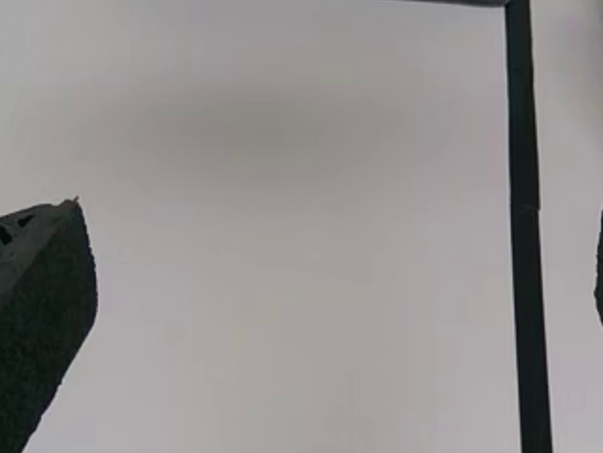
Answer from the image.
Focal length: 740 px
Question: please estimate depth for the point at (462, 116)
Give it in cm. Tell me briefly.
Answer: Looks like 48.8 centimetres.

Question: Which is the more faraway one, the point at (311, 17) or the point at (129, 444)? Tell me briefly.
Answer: The point at (311, 17).

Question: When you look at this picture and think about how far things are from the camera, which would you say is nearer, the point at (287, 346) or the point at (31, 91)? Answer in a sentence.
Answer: The point at (287, 346) is closer.

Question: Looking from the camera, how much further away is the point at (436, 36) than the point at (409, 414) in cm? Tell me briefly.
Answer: Close to 9.1 centimetres.

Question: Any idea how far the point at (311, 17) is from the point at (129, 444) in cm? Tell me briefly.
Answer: Around 29.9 centimetres.

